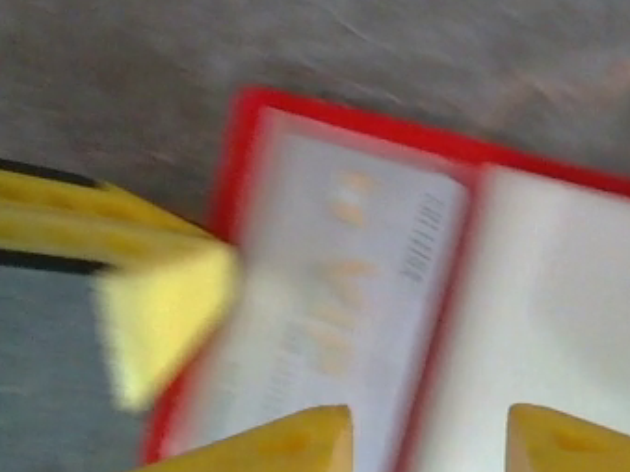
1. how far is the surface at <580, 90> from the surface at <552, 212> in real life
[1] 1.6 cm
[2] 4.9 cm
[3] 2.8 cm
[3]
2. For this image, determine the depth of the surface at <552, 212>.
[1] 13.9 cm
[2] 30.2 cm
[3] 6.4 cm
[1]
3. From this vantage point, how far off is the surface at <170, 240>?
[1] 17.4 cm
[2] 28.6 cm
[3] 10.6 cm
[1]
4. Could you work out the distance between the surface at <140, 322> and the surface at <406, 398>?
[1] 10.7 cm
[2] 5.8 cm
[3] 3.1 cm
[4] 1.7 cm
[2]
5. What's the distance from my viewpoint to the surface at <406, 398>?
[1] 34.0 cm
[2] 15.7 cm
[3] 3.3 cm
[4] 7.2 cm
[2]
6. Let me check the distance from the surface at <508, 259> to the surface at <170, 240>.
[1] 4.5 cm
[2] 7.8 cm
[2]
